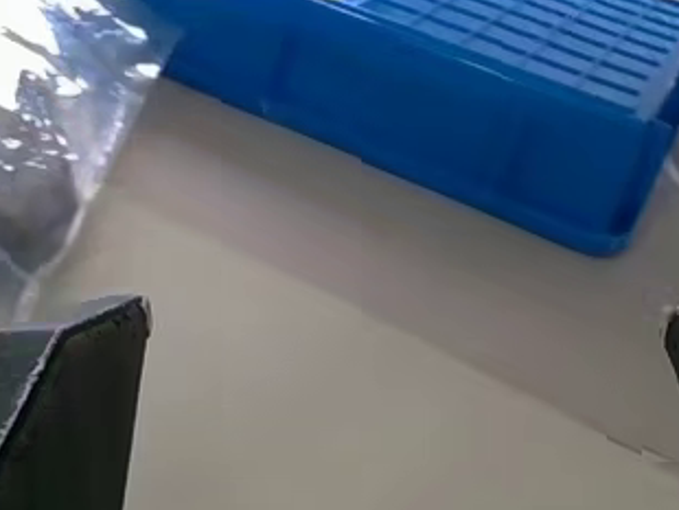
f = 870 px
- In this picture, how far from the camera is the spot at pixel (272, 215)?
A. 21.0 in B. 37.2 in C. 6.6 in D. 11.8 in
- D. 11.8 in
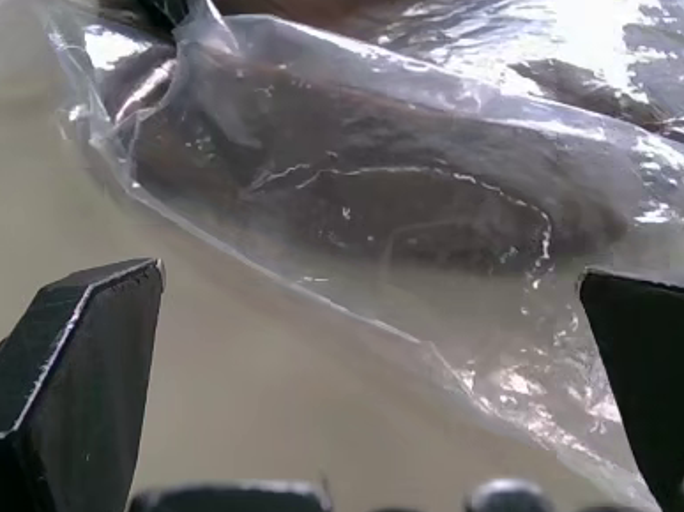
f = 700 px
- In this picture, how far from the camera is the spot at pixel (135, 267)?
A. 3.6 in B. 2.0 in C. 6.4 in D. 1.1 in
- A. 3.6 in
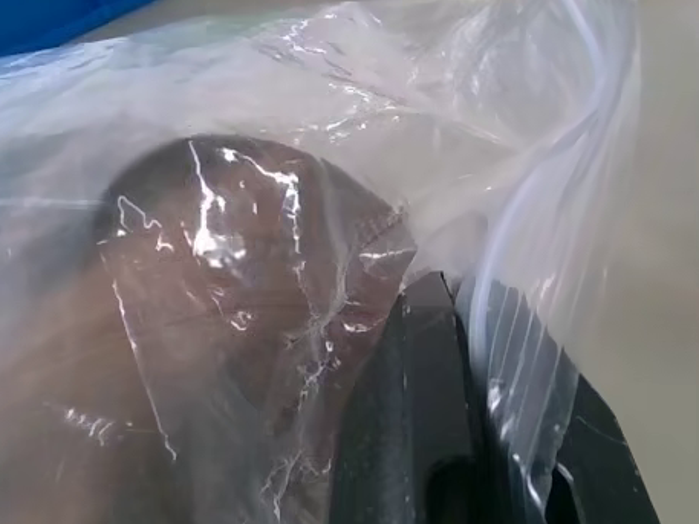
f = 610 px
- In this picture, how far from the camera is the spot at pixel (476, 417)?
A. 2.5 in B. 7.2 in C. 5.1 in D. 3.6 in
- A. 2.5 in
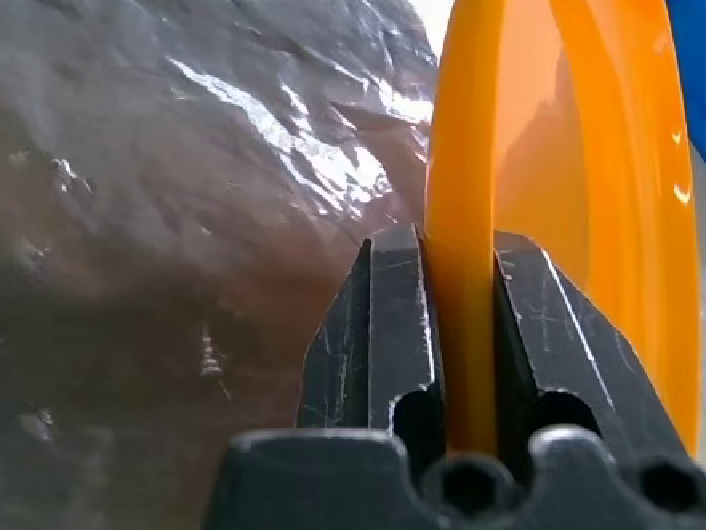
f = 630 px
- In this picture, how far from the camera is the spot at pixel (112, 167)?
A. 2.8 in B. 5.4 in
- B. 5.4 in
